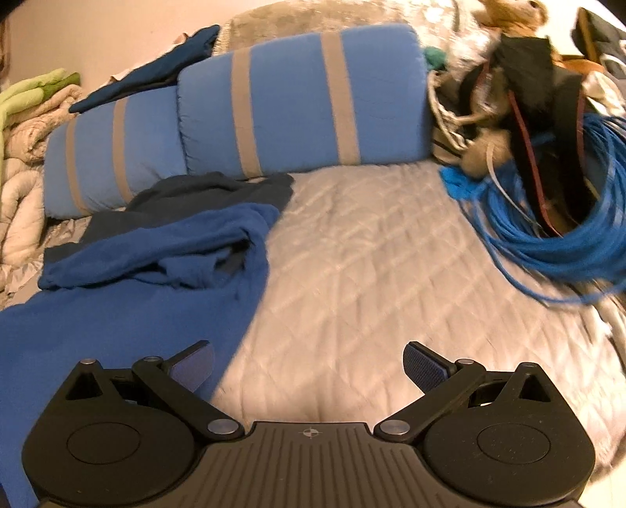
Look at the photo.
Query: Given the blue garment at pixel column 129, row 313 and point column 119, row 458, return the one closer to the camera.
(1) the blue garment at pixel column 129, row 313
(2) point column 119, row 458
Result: (2) point column 119, row 458
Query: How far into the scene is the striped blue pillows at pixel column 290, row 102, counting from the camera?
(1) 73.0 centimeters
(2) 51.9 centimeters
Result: (2) 51.9 centimeters
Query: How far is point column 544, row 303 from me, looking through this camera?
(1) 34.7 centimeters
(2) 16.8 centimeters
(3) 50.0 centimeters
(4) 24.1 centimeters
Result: (4) 24.1 centimeters
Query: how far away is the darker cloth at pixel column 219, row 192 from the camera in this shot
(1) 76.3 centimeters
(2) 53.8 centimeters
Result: (2) 53.8 centimeters
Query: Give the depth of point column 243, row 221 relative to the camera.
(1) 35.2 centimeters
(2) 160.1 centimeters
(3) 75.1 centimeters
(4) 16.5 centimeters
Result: (1) 35.2 centimeters
